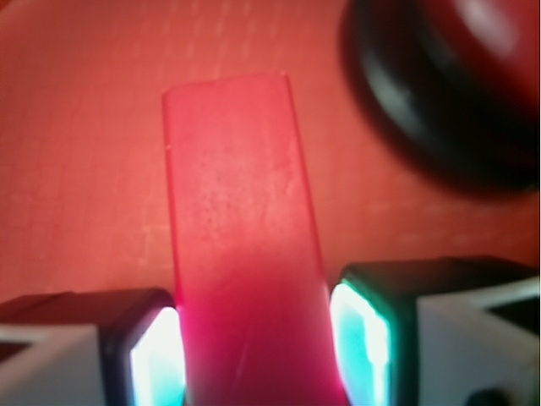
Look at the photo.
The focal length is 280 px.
Q: Quick sanity check: the point at (26, 280) more than 0.04 m out from the camera?
Options: No | Yes
A: Yes
